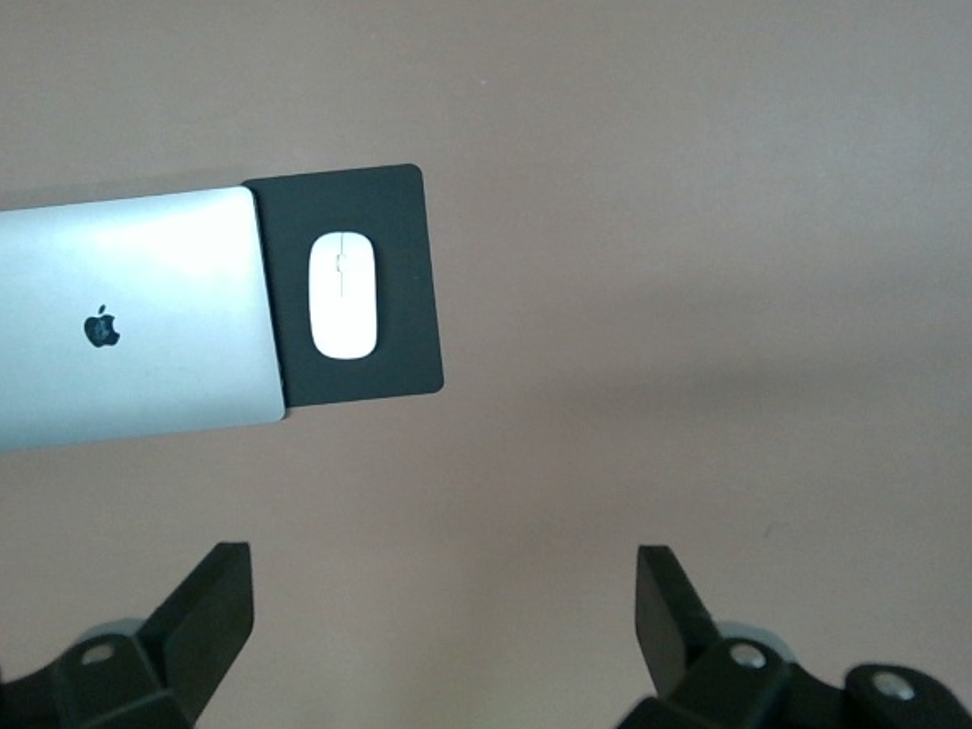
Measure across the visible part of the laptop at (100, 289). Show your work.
Physical size ≈ 20.9 cm
Edge pixels: (91, 203), (116, 438)
Apparent size = √((116 - 91)² + (438 - 203)²) = 236 px
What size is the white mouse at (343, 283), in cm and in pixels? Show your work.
Physical size ≈ 11.2 cm
Edge pixels: (343, 232), (343, 358)
Apparent size = 358 - 232 = 126 px
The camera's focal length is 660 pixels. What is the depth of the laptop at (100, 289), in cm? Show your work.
Distance from the camera = focal length · physical size / apparent size = 660 · 20.9 / 236 = 58.4 cm
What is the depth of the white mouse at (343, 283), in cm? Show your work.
Distance from the camera = focal length · physical size / apparent size = 660 · 11.2 / 126 = 58.7 cm
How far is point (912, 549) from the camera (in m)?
0.652
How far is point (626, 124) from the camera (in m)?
0.583
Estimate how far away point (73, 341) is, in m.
0.574
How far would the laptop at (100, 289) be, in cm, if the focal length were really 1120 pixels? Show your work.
Distance from the camera = focal length · physical size / apparent size = 1120 · 20.9 / 236 = 99.2 cm
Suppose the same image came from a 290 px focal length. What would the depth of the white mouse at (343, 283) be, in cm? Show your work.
Distance from the camera = focal length · physical size / apparent size = 290 · 11.2 / 126 = 25.8 cm
